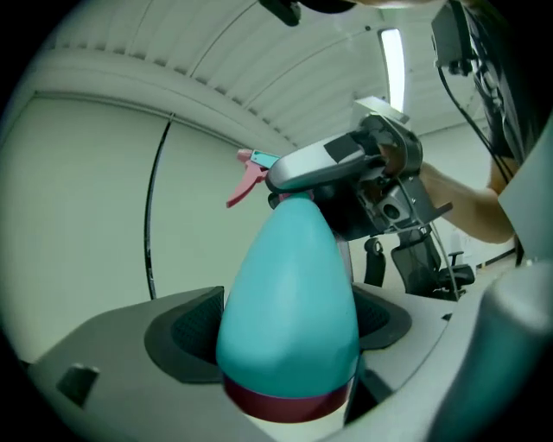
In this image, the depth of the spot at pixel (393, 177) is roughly 97 mm.
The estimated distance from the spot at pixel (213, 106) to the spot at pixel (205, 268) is 1636 mm.
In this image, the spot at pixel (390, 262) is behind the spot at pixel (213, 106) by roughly 544 mm.
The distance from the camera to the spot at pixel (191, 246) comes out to 899 mm.
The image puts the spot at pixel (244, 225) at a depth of 1358 mm.
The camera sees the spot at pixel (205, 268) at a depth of 935 mm.
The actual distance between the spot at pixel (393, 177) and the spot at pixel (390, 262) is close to 2272 mm.
